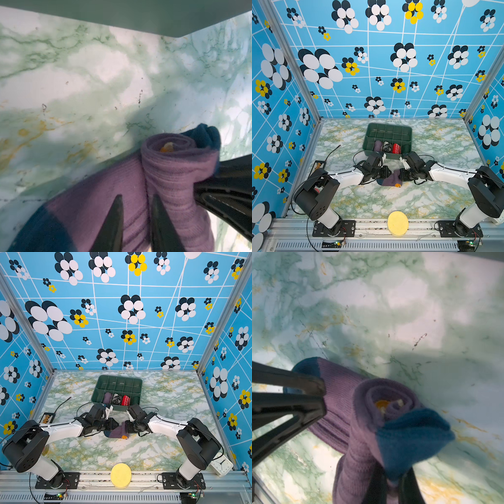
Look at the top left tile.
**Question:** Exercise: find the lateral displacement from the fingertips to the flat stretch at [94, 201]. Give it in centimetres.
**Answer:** Relative to the jaws, the side-to-side position of the flat stretch at [94, 201] is 3 cm to the left.

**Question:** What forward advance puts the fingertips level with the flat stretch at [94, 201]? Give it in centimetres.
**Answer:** Only counting the approach direction, the flat stretch at [94, 201] is forward of the fingertip plane by 1 cm.

